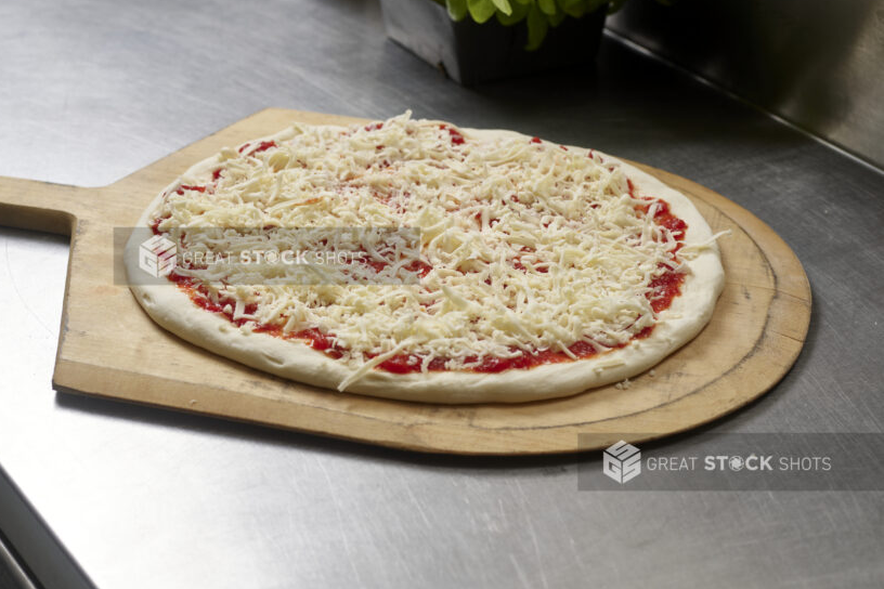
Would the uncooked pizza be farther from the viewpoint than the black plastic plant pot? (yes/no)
no

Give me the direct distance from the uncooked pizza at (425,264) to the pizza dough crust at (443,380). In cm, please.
About 11.8 centimeters, straight-line.

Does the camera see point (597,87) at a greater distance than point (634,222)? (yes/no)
yes

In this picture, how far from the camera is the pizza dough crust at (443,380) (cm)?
Looks like 98.9 centimeters.

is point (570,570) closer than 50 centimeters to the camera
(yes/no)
no

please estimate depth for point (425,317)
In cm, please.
About 103.4 centimeters.

